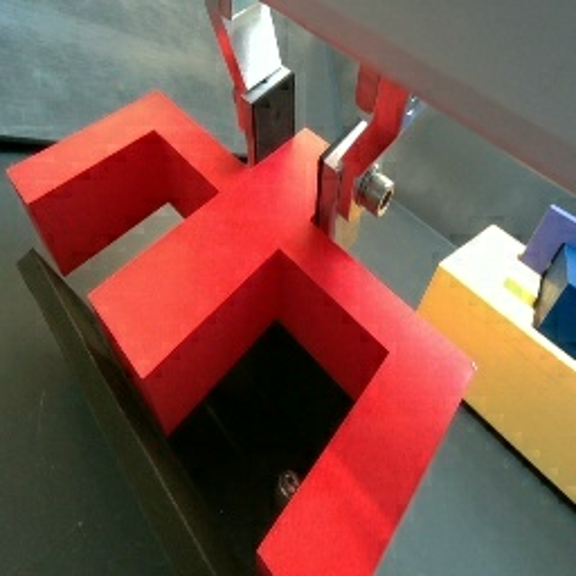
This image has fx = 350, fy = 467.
Between the point at [221, 556] and the point at [97, 455], the one more in the foreground is the point at [221, 556].
The segment joining the point at [154, 446] and the point at [172, 354] has a length of 2.1 centimetres.
From the viewpoint of this photo, the point at [163, 304] is 10.5 centimetres away.
